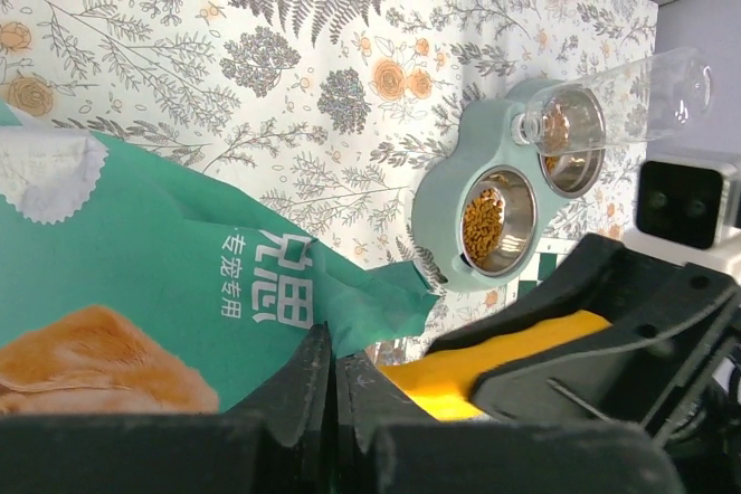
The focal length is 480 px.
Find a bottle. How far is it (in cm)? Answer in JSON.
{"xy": [635, 103], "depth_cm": 40.7}
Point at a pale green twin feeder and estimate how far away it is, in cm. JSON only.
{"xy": [556, 120], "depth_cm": 48.0}
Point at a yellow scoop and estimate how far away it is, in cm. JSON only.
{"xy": [434, 379], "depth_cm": 18.2}
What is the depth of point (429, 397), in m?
0.177
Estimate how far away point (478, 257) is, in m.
0.540
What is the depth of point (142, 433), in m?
0.033
